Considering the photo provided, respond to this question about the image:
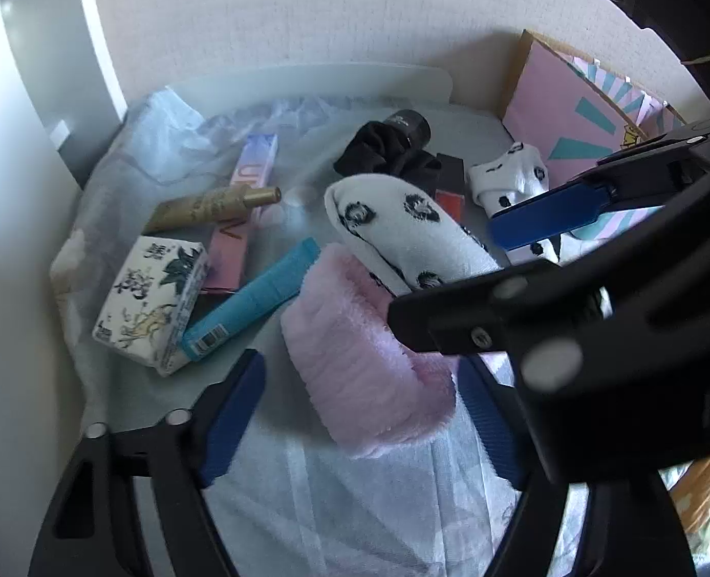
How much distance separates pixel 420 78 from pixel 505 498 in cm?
33.7

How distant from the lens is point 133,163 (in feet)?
0.578

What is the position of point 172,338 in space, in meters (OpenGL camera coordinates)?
(-0.093, -0.025, -0.140)

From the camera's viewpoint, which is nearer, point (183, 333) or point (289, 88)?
point (183, 333)

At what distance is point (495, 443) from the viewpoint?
2.99 inches

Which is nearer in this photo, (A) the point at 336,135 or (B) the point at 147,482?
(B) the point at 147,482

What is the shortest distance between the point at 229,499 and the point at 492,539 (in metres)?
0.135

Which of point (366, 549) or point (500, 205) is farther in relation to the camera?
point (500, 205)

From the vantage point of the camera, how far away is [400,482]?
0.131 metres

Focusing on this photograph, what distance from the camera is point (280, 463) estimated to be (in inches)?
5.20

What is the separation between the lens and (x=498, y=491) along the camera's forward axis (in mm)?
127

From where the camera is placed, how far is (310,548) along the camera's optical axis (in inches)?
4.38

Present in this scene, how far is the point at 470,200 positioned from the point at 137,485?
28.0cm

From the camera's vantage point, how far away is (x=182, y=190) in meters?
0.201

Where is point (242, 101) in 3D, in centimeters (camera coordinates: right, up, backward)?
(-10.6, 17.4, -24.4)

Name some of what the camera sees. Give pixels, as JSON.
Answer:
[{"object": "pink headband", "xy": [362, 369]}, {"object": "sock", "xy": [403, 231]}]

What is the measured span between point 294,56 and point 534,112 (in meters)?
0.220

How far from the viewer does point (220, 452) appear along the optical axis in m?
0.075
